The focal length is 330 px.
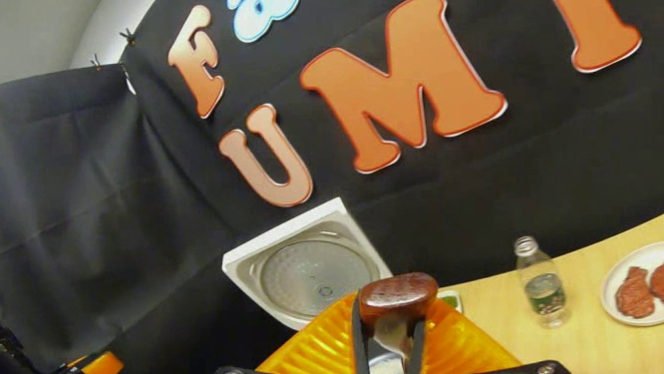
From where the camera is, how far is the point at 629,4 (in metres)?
0.306

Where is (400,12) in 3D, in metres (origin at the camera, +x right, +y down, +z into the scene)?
(0.130, -0.403, 0.549)

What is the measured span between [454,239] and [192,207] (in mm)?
872

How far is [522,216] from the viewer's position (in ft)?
2.071

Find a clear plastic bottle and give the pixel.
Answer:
[541, 285]

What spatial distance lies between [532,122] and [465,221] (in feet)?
1.015

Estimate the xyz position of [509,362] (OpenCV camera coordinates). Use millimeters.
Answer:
(53, 67, 76)

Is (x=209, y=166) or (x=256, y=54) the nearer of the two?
(x=256, y=54)

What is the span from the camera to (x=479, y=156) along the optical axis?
0.620m

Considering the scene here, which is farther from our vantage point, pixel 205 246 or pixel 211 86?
pixel 205 246

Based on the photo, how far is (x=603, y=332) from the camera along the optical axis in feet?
1.028

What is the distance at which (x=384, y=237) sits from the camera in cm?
83.4

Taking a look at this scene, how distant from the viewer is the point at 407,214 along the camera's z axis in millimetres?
768

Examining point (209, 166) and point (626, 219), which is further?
point (209, 166)

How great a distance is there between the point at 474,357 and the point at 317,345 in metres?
0.053

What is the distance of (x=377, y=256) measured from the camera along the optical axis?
1.747ft

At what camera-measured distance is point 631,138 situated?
0.429 metres

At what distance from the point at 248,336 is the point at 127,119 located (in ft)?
3.232
